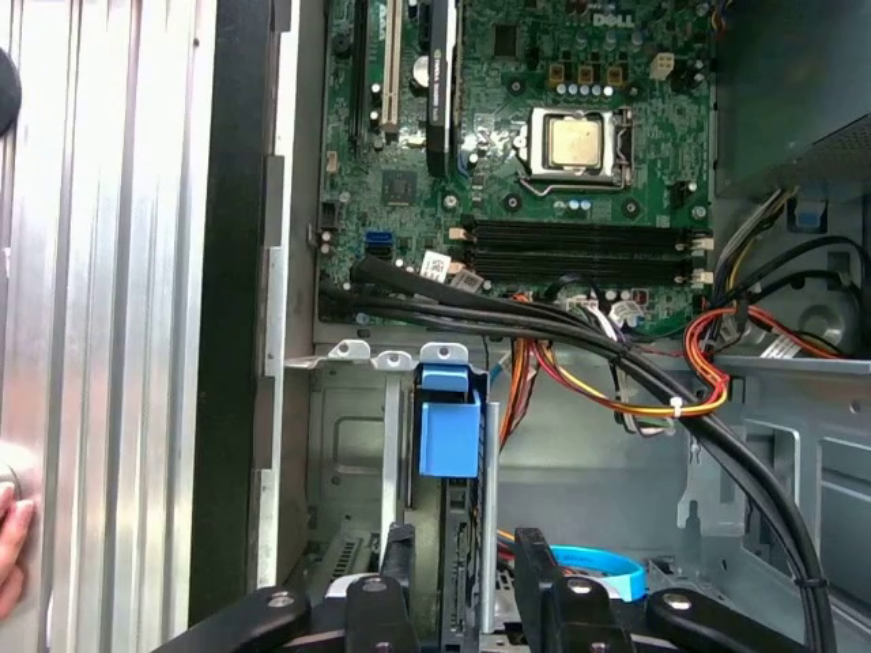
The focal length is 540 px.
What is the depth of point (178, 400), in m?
0.350
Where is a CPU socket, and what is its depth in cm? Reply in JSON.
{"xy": [569, 146], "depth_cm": 33.3}
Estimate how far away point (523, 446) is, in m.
0.346
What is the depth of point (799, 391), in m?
0.249
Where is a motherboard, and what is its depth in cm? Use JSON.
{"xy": [519, 143], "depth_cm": 33.5}
